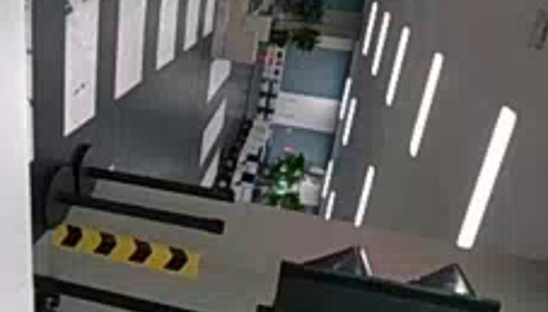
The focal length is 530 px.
Tell me how far into the scene pixel column 266, row 211 sits, measured from the camera. (Unit: feet) Roughly is fine.
around 11ft
Work out how far pixel column 382, row 286 is from pixel column 430, row 25. (Unit: feet) Roughly is fine.
around 19ft
pixel column 392, row 165 or pixel column 382, row 286 nearer to camera
pixel column 382, row 286
How far is pixel column 20, row 180 from me, looking through this camera? (Unit: feet) Roughly is fine.
around 2ft
How far is pixel column 254, row 250 from where the picture was taken? (Unit: feet) Roughly is fine.
around 9ft
